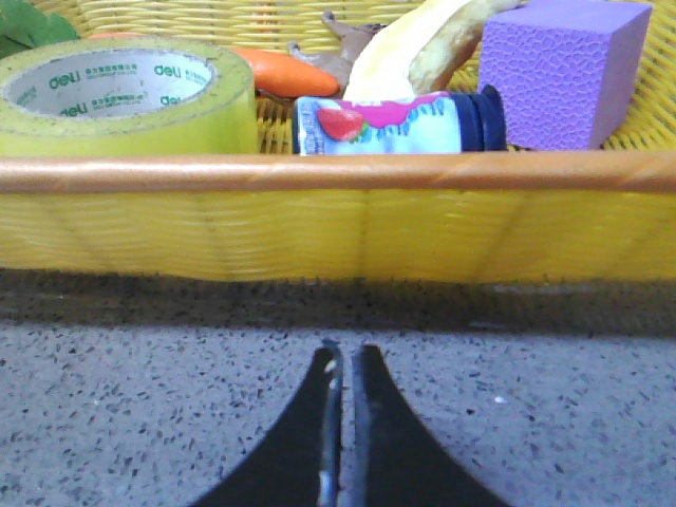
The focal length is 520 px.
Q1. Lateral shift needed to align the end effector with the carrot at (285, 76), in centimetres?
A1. left 2.9

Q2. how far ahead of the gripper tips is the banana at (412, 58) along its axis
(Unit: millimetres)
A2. 185

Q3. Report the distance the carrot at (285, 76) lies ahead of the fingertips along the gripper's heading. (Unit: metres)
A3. 0.205

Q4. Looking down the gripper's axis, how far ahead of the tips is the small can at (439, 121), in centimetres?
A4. 9.8

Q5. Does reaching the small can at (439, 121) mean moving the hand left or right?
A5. right

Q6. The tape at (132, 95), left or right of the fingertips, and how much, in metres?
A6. left 0.101

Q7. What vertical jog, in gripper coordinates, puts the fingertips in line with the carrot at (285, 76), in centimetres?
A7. up 5.6

